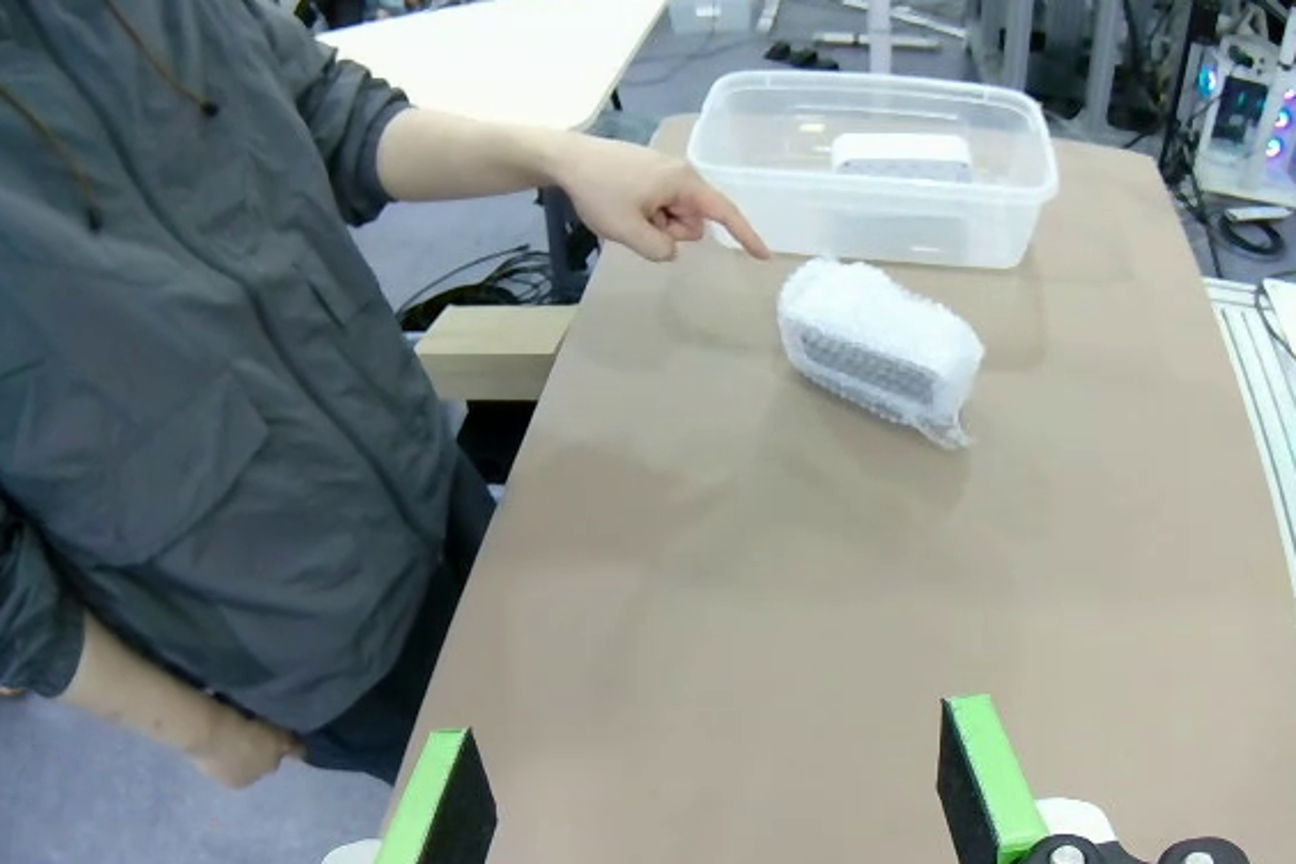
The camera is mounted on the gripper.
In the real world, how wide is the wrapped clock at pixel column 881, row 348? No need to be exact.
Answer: 9 centimeters
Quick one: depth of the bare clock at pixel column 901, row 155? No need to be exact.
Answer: 73 centimeters
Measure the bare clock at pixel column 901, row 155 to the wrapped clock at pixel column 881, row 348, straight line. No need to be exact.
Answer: 27 centimeters
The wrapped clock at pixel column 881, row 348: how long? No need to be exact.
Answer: 16 centimeters
